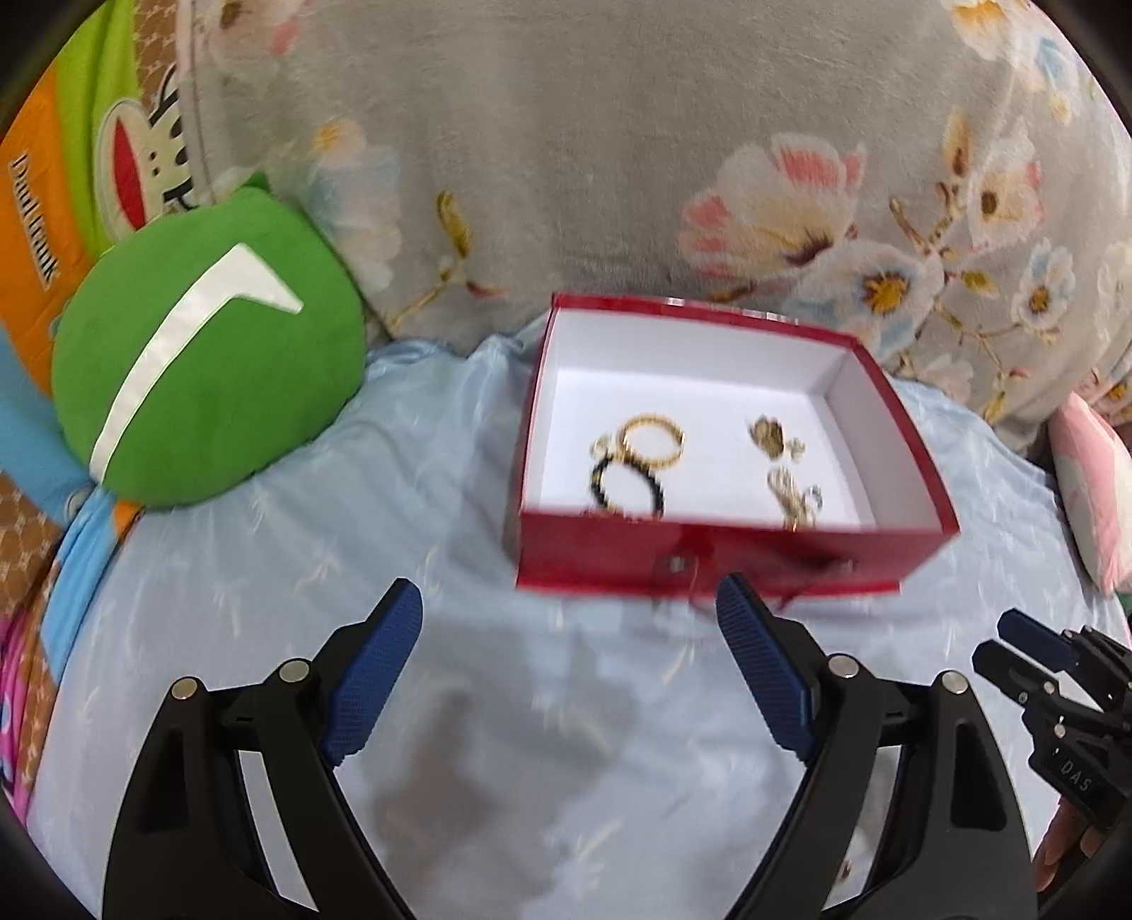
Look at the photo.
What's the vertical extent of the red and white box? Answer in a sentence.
Its top is 9.6 cm up.
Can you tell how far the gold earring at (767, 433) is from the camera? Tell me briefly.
38.7 cm, roughly.
